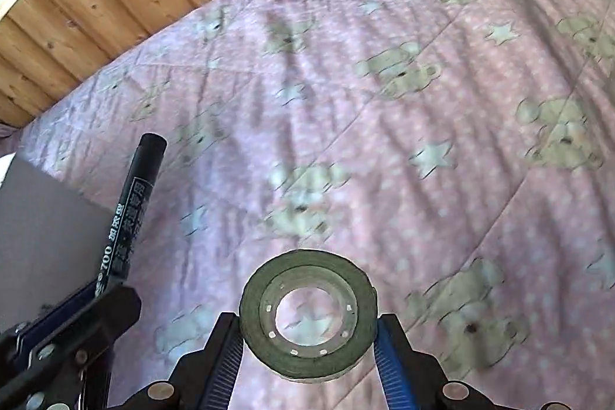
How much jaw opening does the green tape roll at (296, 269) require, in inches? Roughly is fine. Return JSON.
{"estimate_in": 2}
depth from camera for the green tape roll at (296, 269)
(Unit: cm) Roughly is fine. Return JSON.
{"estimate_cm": 13}
